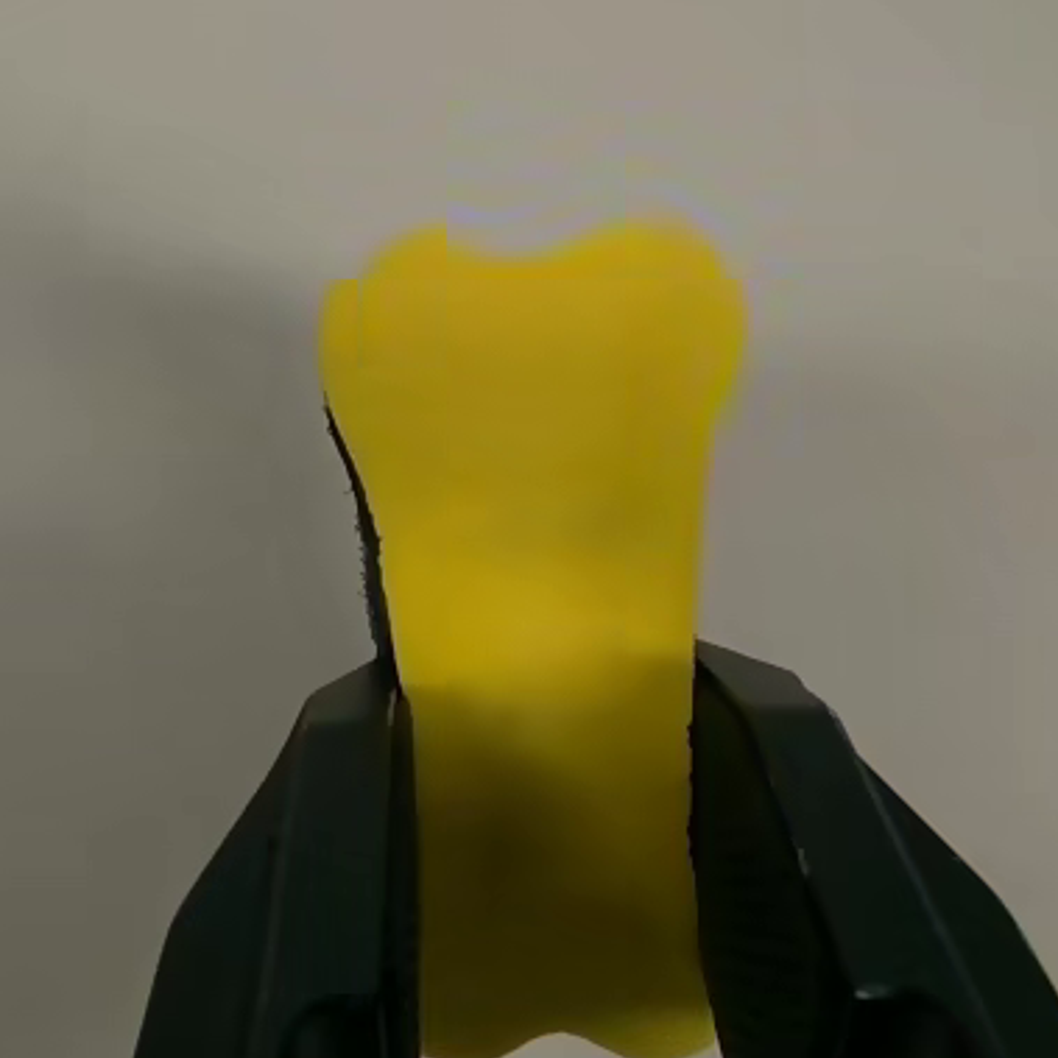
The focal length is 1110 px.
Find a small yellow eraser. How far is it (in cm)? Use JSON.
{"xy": [523, 403], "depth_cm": 8.7}
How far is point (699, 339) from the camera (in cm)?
8.7
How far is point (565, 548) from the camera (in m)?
0.087
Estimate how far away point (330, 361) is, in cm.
8.6
